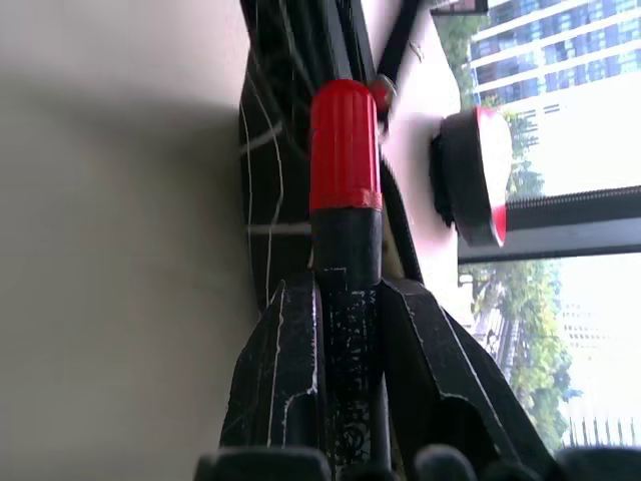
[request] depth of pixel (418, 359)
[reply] approximately 6.4 centimetres
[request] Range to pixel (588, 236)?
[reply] approximately 83.7 centimetres
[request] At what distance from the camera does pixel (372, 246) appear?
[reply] approximately 8.9 centimetres
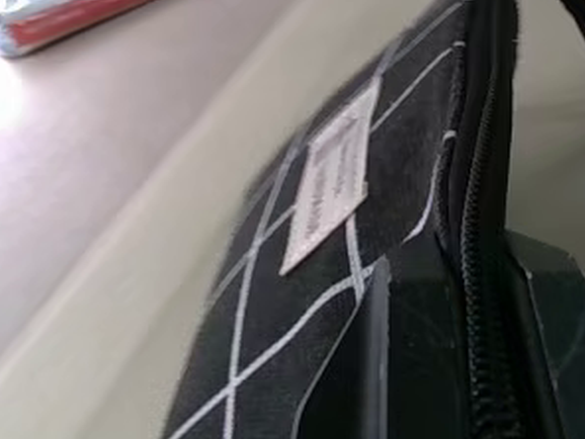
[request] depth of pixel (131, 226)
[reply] approximately 29.0 centimetres
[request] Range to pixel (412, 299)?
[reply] approximately 7.4 centimetres
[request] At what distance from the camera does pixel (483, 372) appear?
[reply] approximately 6.9 centimetres
